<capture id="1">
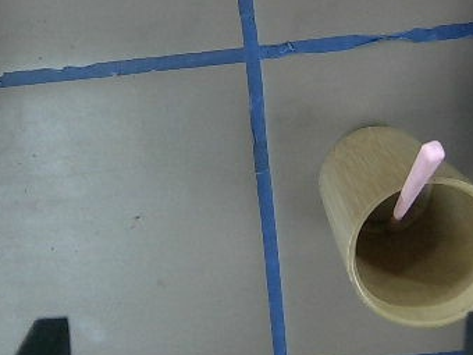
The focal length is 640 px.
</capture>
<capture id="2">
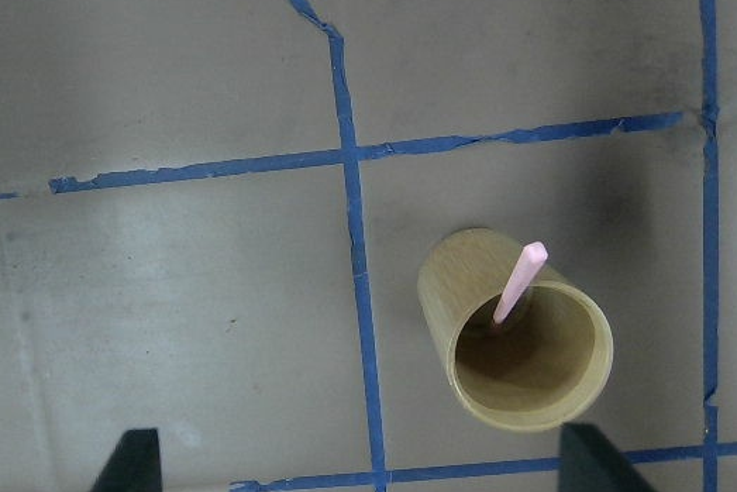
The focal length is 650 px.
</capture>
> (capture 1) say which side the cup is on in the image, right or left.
right
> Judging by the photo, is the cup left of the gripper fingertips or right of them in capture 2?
right
